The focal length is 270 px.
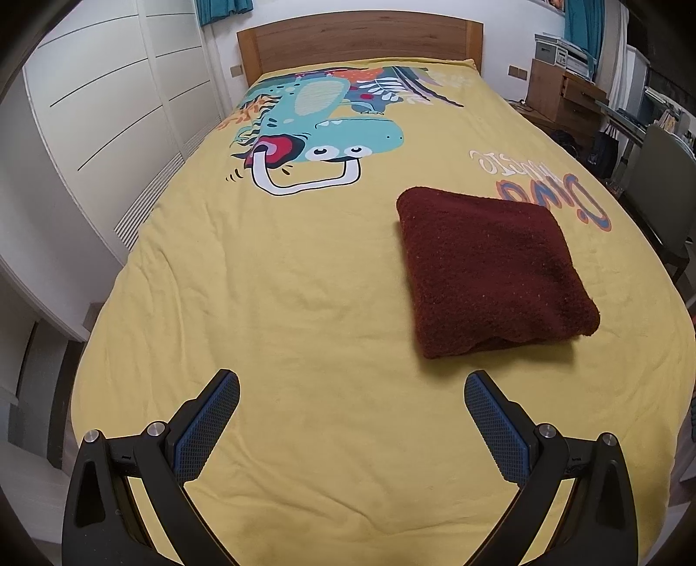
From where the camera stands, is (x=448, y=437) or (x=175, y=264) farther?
(x=175, y=264)

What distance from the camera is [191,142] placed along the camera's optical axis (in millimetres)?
1137

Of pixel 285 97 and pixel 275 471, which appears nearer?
pixel 275 471

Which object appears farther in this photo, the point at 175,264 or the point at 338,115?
the point at 338,115

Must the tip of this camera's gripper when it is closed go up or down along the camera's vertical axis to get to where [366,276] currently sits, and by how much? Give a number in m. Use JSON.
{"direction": "up", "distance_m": 0.057}

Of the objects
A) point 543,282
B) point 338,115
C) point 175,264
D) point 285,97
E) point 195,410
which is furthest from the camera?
point 285,97

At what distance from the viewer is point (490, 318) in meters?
0.243

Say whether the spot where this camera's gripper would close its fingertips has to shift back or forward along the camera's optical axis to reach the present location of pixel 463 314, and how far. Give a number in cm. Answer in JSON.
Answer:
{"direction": "forward", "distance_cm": 11.7}

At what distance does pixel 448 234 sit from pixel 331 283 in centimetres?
16.6

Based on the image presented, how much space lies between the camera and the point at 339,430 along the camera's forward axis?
0.842 ft

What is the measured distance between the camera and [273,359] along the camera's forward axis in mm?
306

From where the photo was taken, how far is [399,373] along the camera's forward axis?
0.288 m

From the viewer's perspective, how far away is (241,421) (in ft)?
0.870

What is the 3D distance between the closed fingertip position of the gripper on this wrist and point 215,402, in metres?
0.067

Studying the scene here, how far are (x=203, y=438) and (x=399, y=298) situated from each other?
0.294 metres

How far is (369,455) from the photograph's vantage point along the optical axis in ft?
0.784

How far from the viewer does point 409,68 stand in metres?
1.043

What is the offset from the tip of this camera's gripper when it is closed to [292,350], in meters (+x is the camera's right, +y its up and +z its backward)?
(-0.067, -0.034, -0.181)

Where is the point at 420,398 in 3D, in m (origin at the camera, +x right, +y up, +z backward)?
(0.078, -0.115, -0.269)

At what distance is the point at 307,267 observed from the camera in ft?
1.250

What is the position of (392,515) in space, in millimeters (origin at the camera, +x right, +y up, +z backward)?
(44, -223, -197)

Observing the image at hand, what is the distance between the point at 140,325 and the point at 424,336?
1.460 feet

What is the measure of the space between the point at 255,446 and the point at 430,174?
55.5cm

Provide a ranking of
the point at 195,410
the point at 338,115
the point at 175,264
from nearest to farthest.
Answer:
the point at 195,410
the point at 175,264
the point at 338,115

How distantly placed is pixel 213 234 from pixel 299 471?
425mm

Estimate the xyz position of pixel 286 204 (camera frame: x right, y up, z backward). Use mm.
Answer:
(-118, 164, -473)

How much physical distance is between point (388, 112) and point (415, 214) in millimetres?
690
